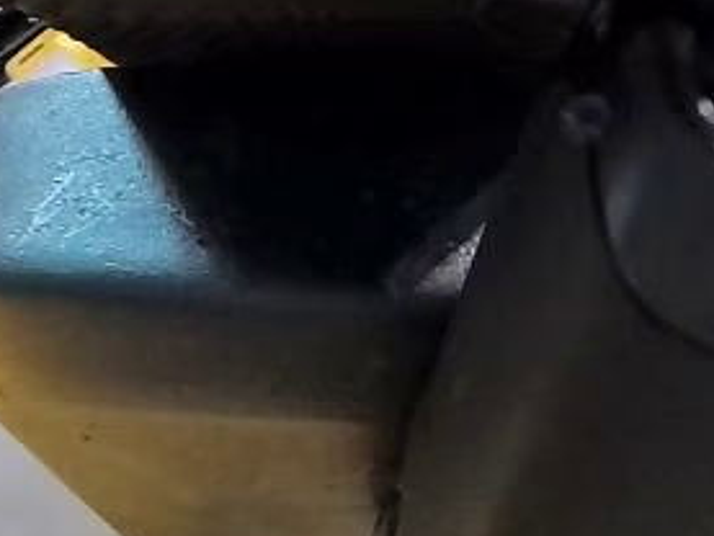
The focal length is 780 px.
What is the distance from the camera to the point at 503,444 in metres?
0.069

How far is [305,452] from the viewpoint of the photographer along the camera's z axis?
3.60 inches

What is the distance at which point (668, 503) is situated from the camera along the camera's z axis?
6.6cm

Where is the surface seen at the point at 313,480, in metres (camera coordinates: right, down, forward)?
(-0.005, 0.026, 0.097)

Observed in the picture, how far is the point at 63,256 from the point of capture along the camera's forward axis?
0.082m

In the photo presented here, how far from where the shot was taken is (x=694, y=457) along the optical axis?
0.204ft

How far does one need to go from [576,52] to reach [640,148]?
0.037 ft

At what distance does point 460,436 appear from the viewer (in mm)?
74

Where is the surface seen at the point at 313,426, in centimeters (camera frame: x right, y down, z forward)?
(-0.5, 1.7, 8.6)

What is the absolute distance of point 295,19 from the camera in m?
0.068

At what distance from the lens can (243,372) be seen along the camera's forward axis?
0.083 metres

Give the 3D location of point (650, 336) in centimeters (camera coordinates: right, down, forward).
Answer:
(2.2, 0.5, 5.7)

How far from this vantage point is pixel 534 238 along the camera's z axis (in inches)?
2.48

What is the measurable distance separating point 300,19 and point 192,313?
31mm
